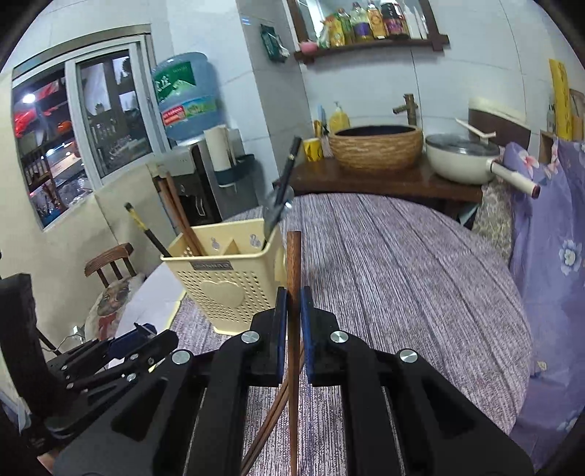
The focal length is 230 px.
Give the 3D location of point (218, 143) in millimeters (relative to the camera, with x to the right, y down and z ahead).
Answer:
(-274, -337, 740)

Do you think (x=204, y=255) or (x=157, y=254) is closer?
(x=204, y=255)

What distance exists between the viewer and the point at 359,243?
43.9 centimetres

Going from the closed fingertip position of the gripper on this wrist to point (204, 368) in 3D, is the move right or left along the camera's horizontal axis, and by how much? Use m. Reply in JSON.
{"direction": "left", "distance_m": 0.034}

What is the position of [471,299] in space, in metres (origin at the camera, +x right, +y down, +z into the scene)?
(0.274, 0.096, 0.255)

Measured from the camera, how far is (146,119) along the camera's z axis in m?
0.828

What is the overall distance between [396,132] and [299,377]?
3.219 feet

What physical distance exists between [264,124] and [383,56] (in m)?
0.670

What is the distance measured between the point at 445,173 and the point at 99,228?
1.328 metres

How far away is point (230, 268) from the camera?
0.728ft

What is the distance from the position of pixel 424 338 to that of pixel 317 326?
0.773 feet

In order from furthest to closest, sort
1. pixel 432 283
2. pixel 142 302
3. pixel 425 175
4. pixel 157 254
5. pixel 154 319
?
pixel 157 254 → pixel 425 175 → pixel 142 302 → pixel 154 319 → pixel 432 283

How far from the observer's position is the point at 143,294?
1.402ft

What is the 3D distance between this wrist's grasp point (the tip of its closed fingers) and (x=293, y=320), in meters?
0.013

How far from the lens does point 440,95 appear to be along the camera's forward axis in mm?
714

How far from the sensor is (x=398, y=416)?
0.163 ft

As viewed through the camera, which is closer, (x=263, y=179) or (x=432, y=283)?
(x=432, y=283)

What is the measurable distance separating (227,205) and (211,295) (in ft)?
2.364

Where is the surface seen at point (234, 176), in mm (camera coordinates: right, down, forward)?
(-225, -230, 824)

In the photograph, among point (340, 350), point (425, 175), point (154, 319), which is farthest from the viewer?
point (425, 175)

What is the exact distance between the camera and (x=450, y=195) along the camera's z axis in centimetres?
56.8

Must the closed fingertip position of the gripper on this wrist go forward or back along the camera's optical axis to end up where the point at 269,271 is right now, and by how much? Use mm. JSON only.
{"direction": "forward", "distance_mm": 93}

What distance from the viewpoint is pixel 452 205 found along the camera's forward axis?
0.606 meters

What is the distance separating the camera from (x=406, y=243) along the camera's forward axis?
40.6cm

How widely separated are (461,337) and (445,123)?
998 millimetres

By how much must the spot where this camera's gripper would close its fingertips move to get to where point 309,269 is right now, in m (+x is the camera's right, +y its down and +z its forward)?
(0.028, 0.024, 0.277)

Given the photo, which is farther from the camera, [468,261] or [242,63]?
[242,63]
